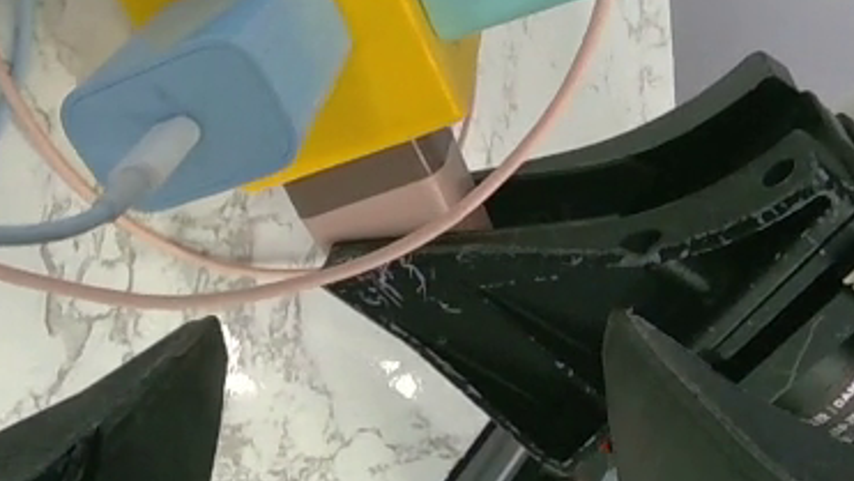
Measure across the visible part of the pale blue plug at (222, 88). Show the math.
True span ≈ 5.7 cm
Edge pixels: (84, 158), (346, 27)
Span in the image = √((346 - 84)² + (158 - 27)²) = 293 px
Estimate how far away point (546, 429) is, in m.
0.231
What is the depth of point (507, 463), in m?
0.439
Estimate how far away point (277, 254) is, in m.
0.289
